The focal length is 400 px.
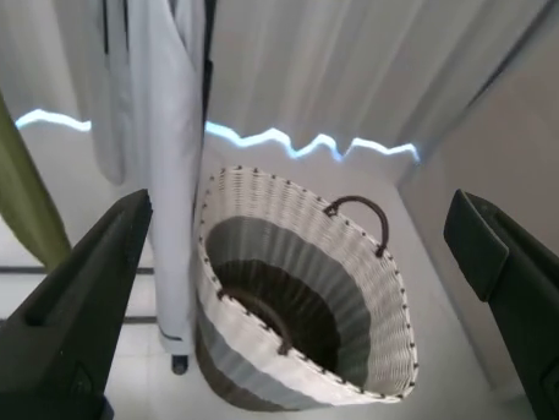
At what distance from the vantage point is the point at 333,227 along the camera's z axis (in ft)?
2.791

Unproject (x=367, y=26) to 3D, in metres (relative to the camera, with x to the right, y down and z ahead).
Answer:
(0.270, -0.561, 1.210)

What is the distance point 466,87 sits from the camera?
4.952ft

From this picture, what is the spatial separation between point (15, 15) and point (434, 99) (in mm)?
1420

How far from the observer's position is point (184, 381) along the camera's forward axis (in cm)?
97.7

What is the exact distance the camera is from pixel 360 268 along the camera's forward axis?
0.866 m

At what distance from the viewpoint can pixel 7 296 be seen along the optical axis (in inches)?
38.45

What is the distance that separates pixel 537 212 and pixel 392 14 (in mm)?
710

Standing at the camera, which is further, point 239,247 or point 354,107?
point 354,107

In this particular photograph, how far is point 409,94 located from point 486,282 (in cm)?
143.6

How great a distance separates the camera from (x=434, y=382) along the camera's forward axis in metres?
1.137

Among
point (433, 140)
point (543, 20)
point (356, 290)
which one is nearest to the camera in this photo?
point (356, 290)

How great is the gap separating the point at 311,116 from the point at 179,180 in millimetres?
1126

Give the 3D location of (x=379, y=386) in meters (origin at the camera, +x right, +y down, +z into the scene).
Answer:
(0.181, 0.318, 0.707)

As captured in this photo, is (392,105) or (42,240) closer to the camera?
(42,240)

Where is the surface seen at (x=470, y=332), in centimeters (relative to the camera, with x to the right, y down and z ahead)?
(60.1, 38.6, 124.1)

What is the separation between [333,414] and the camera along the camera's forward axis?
101.0 cm

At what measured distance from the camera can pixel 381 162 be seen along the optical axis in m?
1.685

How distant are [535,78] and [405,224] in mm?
625

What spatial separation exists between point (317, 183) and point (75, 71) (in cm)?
90.3

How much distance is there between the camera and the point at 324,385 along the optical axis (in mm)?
624

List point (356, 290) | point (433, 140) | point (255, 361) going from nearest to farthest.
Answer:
1. point (255, 361)
2. point (356, 290)
3. point (433, 140)

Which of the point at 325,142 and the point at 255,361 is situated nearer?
the point at 255,361
